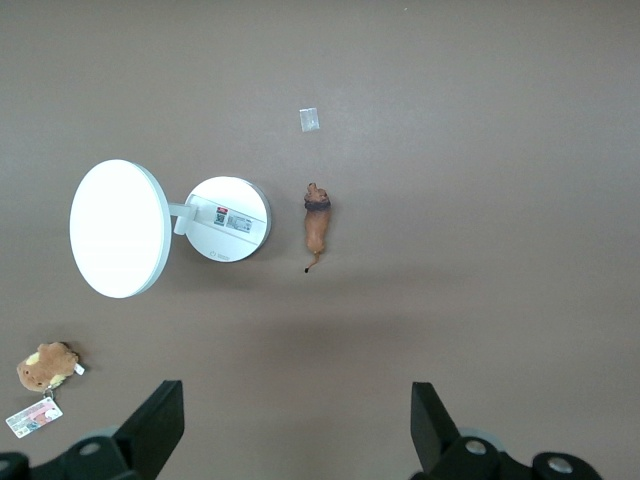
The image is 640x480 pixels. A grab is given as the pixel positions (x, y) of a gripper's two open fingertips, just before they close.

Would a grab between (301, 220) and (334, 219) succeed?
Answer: Yes

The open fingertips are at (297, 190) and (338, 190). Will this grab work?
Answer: Yes

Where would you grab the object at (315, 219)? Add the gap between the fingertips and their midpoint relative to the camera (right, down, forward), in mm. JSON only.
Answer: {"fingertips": [[299, 219], [336, 220]], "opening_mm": 50, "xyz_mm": [-7, -32, 518]}

